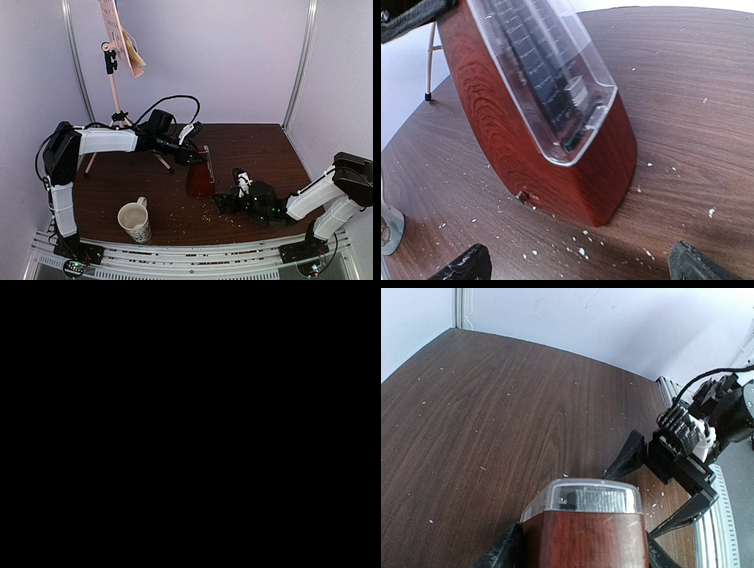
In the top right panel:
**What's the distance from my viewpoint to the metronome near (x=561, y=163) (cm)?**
12.0 cm

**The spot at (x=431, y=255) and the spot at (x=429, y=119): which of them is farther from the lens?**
the spot at (x=429, y=119)

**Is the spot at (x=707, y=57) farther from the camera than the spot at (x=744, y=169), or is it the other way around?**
the spot at (x=707, y=57)

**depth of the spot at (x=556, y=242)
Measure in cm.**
16.0 cm

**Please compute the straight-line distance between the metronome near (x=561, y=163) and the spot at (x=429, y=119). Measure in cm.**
44.2 cm

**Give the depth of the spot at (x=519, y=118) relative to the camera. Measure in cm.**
11.3 cm

